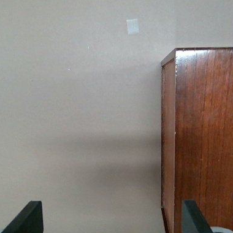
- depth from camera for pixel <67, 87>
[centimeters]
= 53.6
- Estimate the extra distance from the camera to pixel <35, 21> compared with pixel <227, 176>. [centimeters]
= 19.8
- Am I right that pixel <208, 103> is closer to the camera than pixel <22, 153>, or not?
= Yes.
